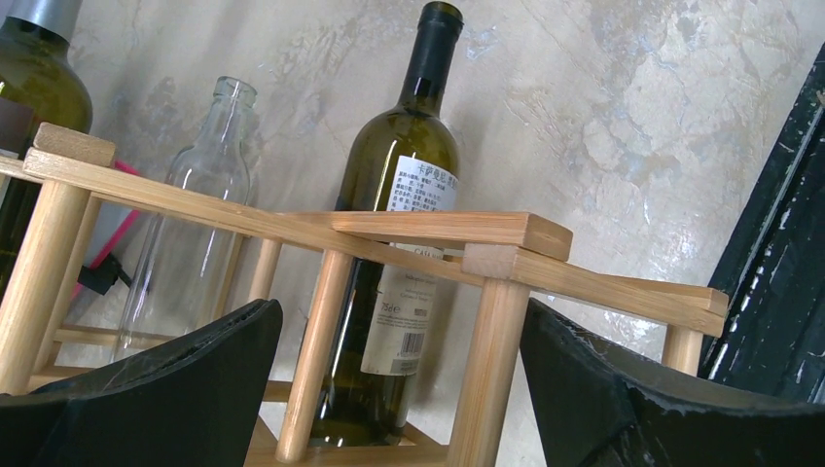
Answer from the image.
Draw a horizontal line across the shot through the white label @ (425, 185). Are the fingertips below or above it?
below

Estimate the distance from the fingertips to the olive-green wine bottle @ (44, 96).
approx. 24.7 centimetres

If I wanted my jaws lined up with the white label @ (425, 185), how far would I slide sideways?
1.2 centimetres to the right

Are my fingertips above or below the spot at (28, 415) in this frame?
above

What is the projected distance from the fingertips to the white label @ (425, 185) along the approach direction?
approx. 10.4 centimetres

